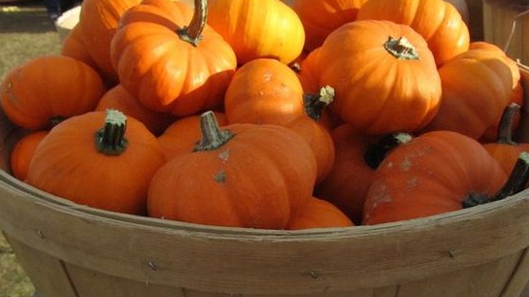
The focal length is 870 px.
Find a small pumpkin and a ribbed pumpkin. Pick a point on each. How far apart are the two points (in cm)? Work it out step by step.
Small pumpkin: at (439, 178), depth ≈ 60.9 cm
Ribbed pumpkin: at (237, 178), depth ≈ 55.8 cm
Gap across the image ≈ 14.0 cm
Depth gap = 60.9 - 55.8 = 5.1 cm
Total distance = sqrt(gap across the image^2 + depth gap^2) = sqrt(14.0^2 + 5.1^2) = 14.9 cm
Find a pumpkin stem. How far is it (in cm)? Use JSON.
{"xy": [511, 183], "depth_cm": 58.6}
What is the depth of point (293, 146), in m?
0.581
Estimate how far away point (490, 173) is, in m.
0.620
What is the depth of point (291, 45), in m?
0.727
